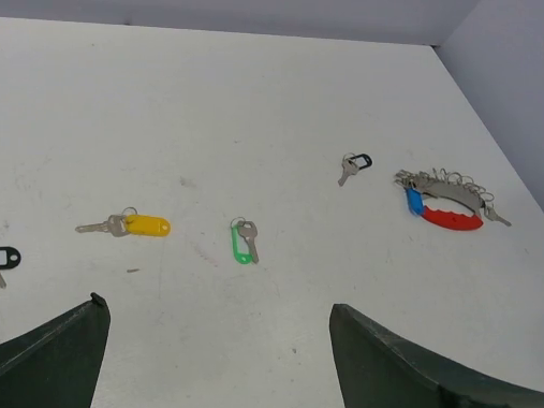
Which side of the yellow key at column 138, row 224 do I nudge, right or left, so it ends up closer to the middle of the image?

left

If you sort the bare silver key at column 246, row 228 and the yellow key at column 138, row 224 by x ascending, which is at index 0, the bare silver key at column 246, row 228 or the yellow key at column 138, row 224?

the yellow key

